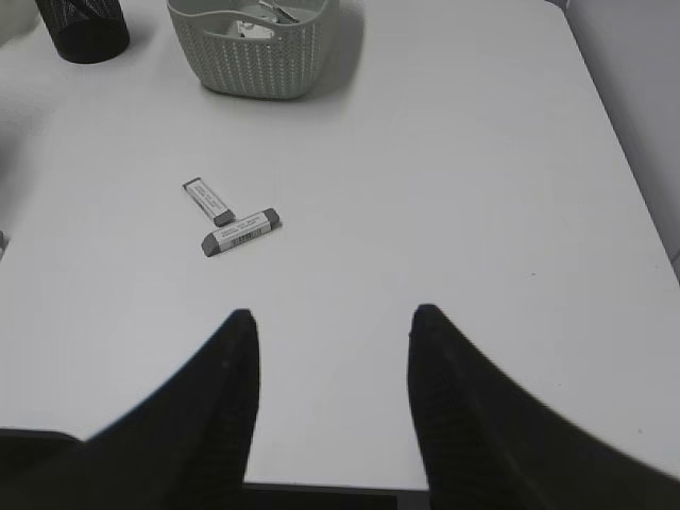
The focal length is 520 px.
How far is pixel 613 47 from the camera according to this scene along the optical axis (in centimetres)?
55.6

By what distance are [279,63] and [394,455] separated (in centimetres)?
34.8

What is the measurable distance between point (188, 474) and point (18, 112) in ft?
1.80

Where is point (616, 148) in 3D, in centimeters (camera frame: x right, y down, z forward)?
(26.1, -8.3, 50.0)

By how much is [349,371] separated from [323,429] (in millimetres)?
42

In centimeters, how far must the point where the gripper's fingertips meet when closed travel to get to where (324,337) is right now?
25.2

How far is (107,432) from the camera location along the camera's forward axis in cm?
7.3

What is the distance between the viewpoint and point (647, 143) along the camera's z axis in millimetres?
485

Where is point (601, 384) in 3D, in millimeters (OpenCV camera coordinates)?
(175, 100, 354)

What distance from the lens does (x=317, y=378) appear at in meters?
0.35

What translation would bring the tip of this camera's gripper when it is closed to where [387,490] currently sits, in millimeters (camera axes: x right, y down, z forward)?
(28, 126, 190)

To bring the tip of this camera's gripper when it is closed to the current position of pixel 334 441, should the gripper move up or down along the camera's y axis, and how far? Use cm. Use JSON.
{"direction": "down", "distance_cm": 10.3}

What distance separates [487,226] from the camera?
43.5 centimetres

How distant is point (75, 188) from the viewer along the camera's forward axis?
0.45 metres

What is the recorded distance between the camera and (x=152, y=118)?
0.51 m

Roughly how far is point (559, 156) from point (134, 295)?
389mm

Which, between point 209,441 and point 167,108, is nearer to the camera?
point 209,441

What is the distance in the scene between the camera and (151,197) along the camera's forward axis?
0.45 m

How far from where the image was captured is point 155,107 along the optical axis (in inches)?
20.37

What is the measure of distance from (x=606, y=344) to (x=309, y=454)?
0.723 ft

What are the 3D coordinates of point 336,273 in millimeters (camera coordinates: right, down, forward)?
(-5, 30, 403)

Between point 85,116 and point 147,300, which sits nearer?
point 147,300

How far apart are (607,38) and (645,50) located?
0.09 m

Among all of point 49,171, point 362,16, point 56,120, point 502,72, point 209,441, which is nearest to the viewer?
point 209,441

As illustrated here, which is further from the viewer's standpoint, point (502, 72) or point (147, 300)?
point (502, 72)

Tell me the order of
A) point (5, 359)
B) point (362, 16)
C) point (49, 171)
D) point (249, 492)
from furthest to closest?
1. point (362, 16)
2. point (49, 171)
3. point (5, 359)
4. point (249, 492)

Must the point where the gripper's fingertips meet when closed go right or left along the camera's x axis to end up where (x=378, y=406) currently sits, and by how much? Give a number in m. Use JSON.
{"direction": "right", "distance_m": 0.025}
